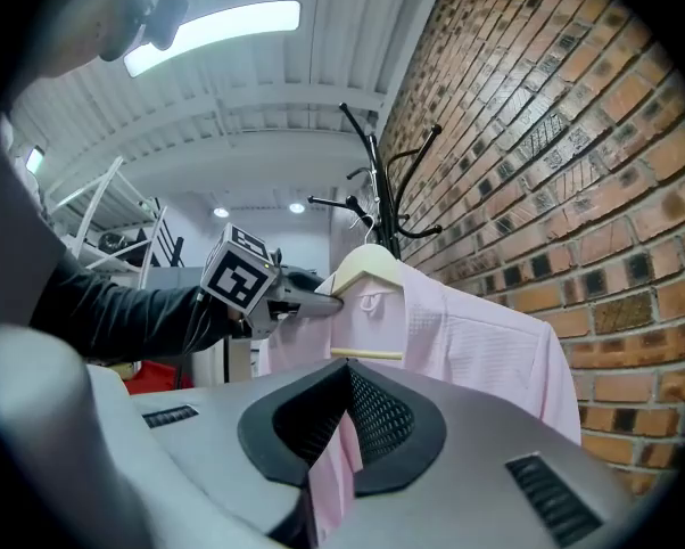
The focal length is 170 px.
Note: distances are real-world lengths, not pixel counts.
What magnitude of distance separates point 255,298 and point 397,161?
42.98 inches

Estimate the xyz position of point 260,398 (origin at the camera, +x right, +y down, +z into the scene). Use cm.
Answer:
(-3.7, 5.6, 6.4)

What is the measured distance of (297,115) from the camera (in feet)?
4.199

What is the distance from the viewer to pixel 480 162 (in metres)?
0.351

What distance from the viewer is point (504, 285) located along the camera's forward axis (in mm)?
321

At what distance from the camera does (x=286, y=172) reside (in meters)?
1.591

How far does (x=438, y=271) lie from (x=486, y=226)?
0.245 m

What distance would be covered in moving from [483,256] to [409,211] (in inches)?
19.44

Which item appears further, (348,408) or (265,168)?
(265,168)

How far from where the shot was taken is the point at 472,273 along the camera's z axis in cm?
42.5

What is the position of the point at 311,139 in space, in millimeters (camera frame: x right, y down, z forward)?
(-324, -1352, 1440)

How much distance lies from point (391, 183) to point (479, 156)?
68.1 centimetres

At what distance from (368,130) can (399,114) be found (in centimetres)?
64.8

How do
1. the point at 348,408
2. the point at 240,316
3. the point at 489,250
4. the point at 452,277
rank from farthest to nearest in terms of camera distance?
1. the point at 452,277
2. the point at 489,250
3. the point at 240,316
4. the point at 348,408

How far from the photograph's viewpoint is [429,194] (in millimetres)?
616

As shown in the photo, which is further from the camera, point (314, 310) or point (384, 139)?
point (384, 139)

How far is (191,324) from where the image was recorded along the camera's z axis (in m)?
0.193

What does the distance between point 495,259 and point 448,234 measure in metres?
0.204

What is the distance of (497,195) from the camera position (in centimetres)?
31.9

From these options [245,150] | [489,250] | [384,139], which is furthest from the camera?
[245,150]

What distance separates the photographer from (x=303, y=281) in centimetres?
28.5

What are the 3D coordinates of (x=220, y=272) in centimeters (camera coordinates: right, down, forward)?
(-12.9, -0.1, 16.0)

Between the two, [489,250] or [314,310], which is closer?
[314,310]
